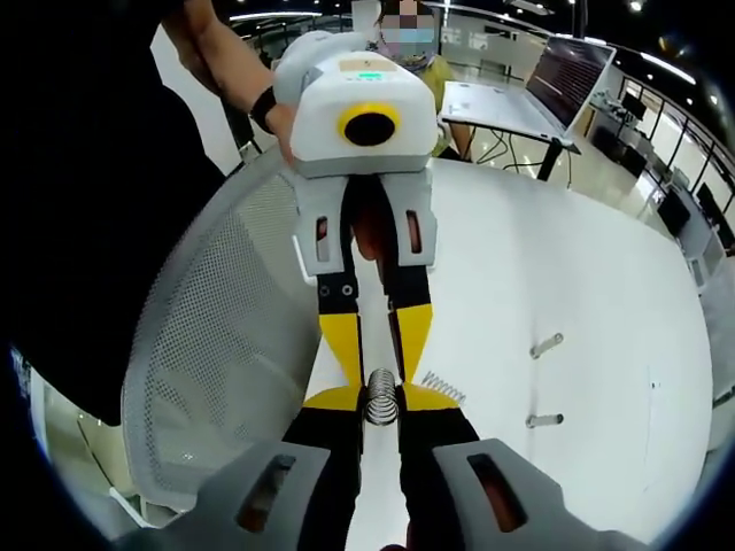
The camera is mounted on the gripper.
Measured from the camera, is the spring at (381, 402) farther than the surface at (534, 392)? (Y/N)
N.

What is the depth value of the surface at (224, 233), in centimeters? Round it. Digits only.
22

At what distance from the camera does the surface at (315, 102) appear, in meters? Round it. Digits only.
0.08

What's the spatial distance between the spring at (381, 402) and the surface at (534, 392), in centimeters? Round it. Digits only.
24

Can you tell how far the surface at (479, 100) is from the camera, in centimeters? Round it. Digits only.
40

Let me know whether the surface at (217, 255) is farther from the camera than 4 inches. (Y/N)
Y.

